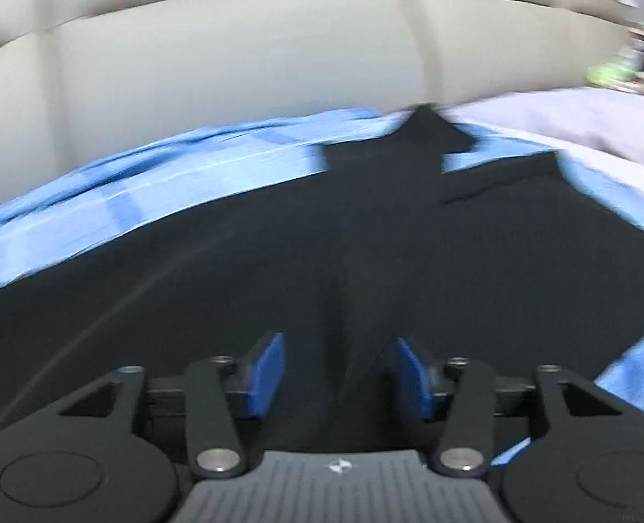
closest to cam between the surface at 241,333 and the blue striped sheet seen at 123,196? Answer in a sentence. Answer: When the surface at 241,333 and the blue striped sheet seen at 123,196 are compared by distance to the camera, the closer is the surface at 241,333.
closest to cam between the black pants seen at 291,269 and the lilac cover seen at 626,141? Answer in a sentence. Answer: When the black pants seen at 291,269 and the lilac cover seen at 626,141 are compared by distance to the camera, the closer is the black pants.
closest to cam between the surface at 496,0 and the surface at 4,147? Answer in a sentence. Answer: When the surface at 496,0 and the surface at 4,147 are compared by distance to the camera, the closer is the surface at 4,147.
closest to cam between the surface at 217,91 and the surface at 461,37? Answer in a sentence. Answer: When the surface at 217,91 and the surface at 461,37 are compared by distance to the camera, the closer is the surface at 217,91.
